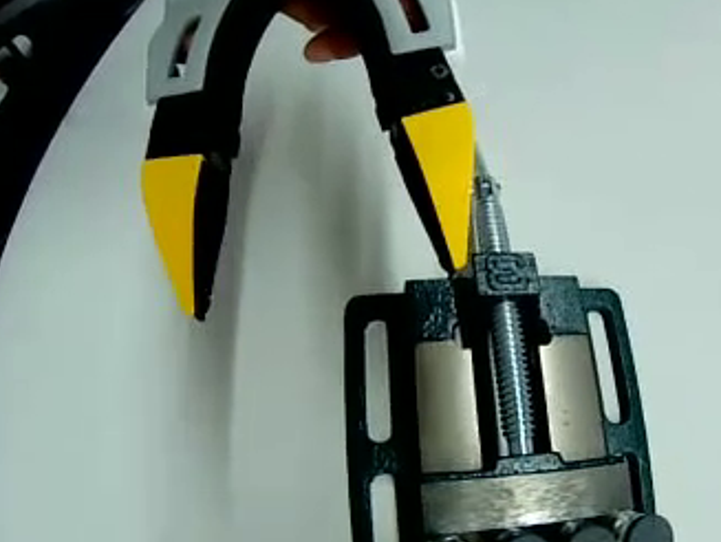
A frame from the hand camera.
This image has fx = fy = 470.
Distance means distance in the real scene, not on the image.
* **dist pixel (x=629, y=521) to pixel (x=673, y=470):** 3.2 inches
* **depth reading for pixel (x=609, y=483):** 5.3 inches
* **lens-to-pixel (x=503, y=490) distance:** 5.5 inches
